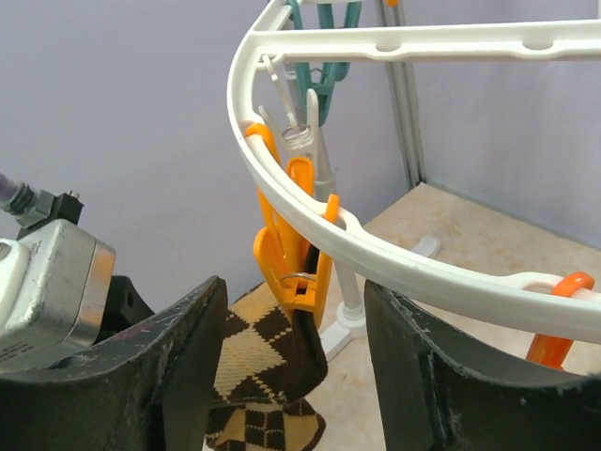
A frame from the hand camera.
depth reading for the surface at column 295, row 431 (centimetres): 30.7
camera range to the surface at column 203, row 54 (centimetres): 53.9
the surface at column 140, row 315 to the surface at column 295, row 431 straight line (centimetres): 17.0
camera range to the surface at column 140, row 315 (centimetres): 20.5
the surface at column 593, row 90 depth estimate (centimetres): 48.7
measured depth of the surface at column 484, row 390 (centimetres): 5.3
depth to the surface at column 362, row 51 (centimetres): 19.7
